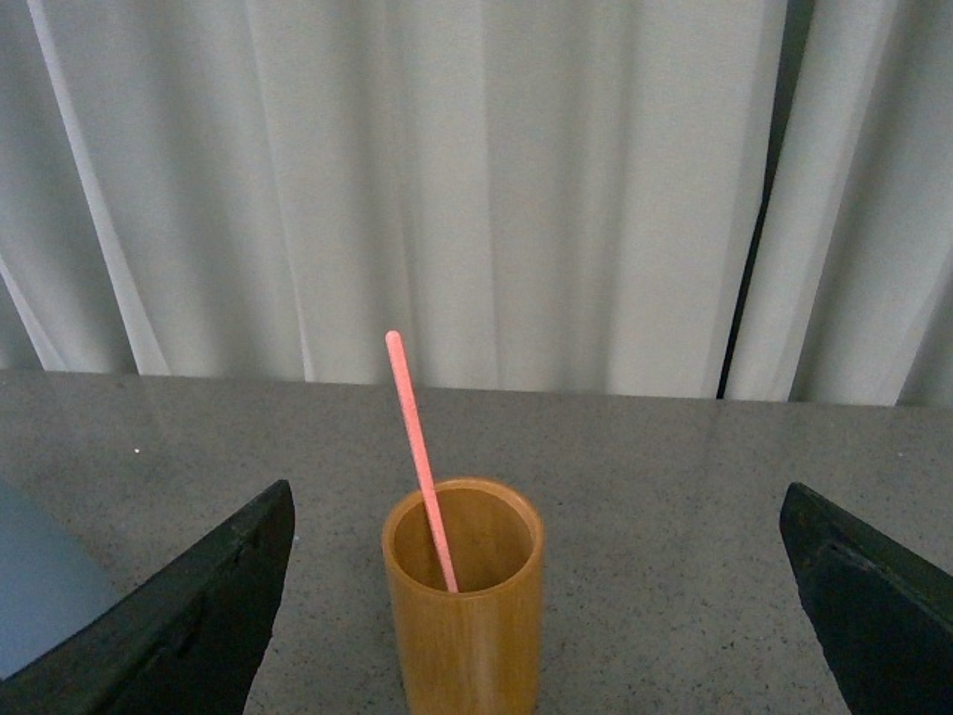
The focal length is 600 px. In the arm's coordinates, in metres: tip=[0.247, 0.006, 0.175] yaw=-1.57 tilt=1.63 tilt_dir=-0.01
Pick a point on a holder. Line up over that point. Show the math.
Holder: pixel (463, 611)
Where the gripper would land: below the picture
Error right in the picture ≈ -0.018 m
Error up in the picture ≈ 0.103 m
Picture right, in the arm's axes = (cos(yaw), sin(yaw)) = (cos(-1.57), sin(-1.57)) = (0.001, -1.000)
Picture up, in the arm's axes = (-sin(yaw), cos(yaw)) = (1.000, 0.001)
Move = error right · picture right + error up · picture up = -0.018 · (0.001, -1.000) + 0.103 · (1.000, 0.001) = (0.103, 0.018) m
Target = tip + move = (0.247, 0.006) + (0.103, 0.018) = (0.350, 0.024) m
Distance to move = √(0.103² + 0.018²) = 0.105 m
Lined up already (within 0.02 m)? 0.105 ≥ 0.02, so no
